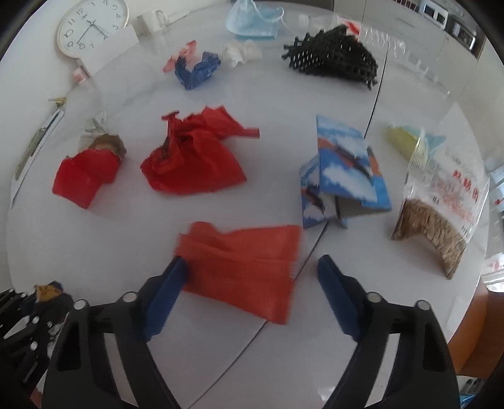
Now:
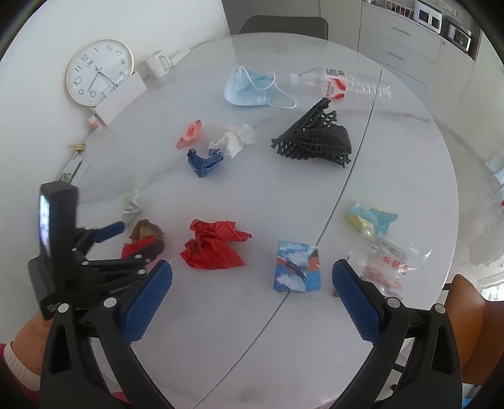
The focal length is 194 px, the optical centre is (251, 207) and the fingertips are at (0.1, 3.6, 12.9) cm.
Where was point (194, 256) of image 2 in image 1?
[161, 166]
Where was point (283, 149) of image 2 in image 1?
[296, 62]
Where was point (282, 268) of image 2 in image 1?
[331, 155]
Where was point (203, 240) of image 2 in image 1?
[180, 135]
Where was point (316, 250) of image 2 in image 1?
[370, 148]
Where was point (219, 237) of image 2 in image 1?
[206, 125]
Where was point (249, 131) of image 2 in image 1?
[253, 47]
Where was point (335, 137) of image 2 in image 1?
[359, 49]
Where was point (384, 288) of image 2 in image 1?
[459, 220]
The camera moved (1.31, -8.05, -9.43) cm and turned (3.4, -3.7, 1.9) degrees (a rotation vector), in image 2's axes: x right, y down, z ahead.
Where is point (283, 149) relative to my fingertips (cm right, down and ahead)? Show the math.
Same point in image 1: (296, 62)
Lens distortion: too large to triangulate
Estimated depth ≈ 28.5 cm
Right of the camera ≈ 4.9 cm
Down from the camera ≈ -8.9 cm
Offset = (right, down, depth) − fingertips = (4.9, -8.9, 28.5) − (0.1, 3.6, 12.9) = (4.8, -12.5, 15.6) cm
Is that point where the fingertips would close? no
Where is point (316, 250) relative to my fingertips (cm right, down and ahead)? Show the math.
Same point in image 1: (370, 148)
Lens distortion: too large to triangulate
Estimated depth ≈ 19.4 cm
Right of the camera ≈ 6.9 cm
Down from the camera ≈ 4.6 cm
Offset = (right, down, depth) − fingertips = (6.9, 4.6, 19.4) − (0.1, 3.6, 12.9) = (6.8, 1.0, 6.5) cm
Is that point where the fingertips would close? no
